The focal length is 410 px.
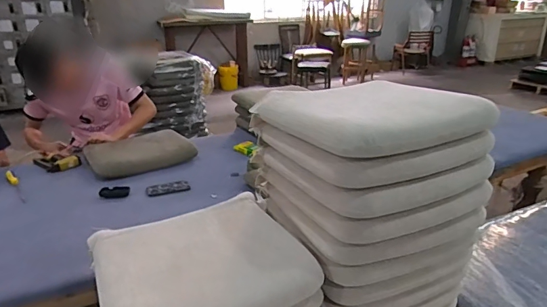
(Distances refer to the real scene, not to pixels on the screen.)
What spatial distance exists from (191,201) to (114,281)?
0.721 metres

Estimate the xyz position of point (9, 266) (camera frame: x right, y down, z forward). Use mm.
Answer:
(-781, 336, 1219)

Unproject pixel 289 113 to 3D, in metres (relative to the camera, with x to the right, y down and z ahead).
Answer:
(0.036, -0.090, 0.933)

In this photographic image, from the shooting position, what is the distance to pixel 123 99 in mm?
2130

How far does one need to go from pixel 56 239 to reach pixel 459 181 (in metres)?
1.238

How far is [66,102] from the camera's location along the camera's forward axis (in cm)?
204.0

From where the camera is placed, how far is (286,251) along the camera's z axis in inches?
35.49

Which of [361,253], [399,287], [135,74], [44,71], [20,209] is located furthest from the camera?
[135,74]

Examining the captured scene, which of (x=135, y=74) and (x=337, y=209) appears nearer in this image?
(x=337, y=209)

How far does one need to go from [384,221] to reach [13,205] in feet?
4.593

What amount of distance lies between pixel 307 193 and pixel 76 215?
0.960 meters

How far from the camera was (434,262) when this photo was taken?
99.3 cm

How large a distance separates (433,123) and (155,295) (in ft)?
2.071

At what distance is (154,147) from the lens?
6.238ft

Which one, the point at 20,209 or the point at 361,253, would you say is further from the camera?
the point at 20,209

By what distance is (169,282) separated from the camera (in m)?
0.818

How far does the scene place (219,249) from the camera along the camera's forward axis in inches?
36.24

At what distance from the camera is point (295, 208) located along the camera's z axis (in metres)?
1.034

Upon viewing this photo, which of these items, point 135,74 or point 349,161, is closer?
point 349,161

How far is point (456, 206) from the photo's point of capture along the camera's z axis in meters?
0.924

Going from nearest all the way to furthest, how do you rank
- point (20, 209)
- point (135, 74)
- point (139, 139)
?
point (20, 209)
point (139, 139)
point (135, 74)

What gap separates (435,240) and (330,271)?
0.857 ft

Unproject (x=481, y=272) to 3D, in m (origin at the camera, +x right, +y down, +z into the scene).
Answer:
(0.683, 0.390, 1.352)
